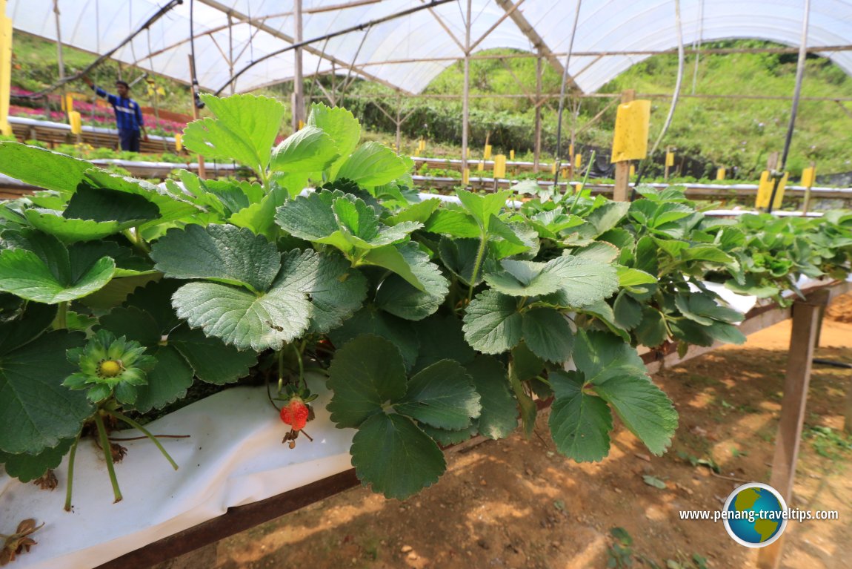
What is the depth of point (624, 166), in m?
0.941
